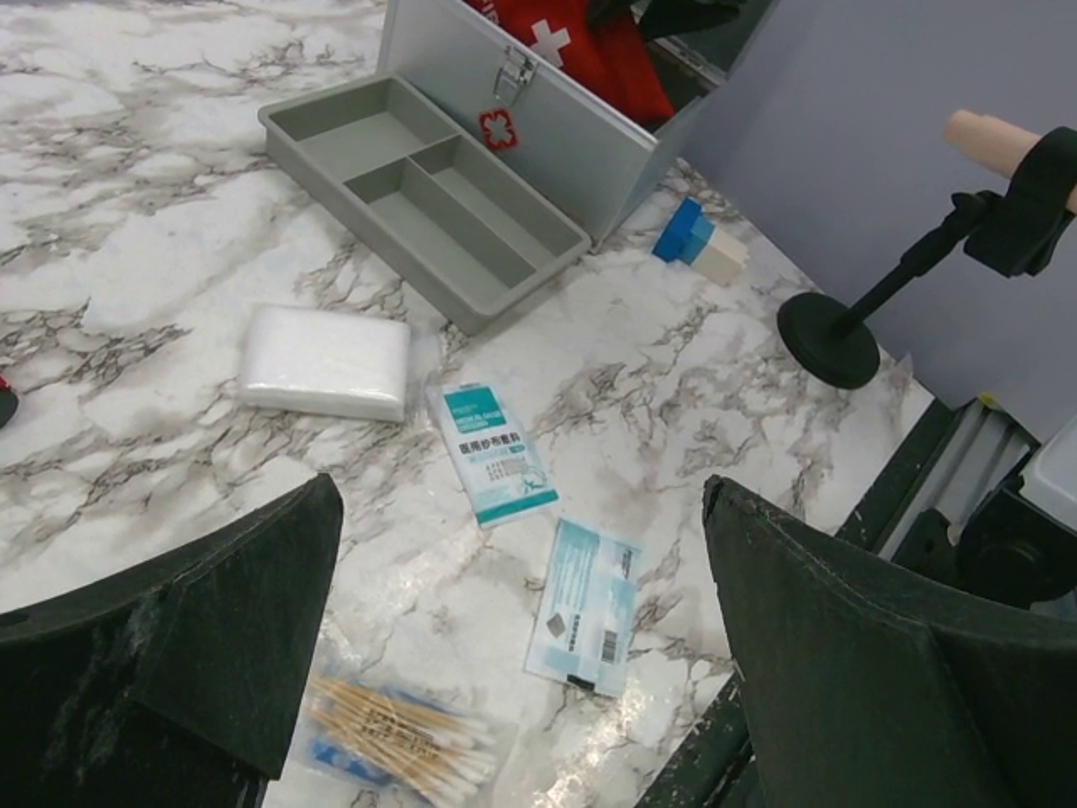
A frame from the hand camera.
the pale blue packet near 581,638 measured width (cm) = 5.9
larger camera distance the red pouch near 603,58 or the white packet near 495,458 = red pouch
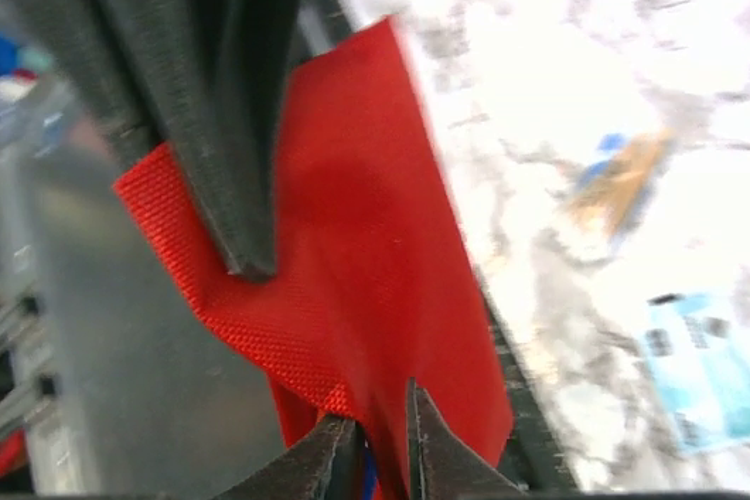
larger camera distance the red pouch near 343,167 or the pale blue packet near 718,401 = pale blue packet
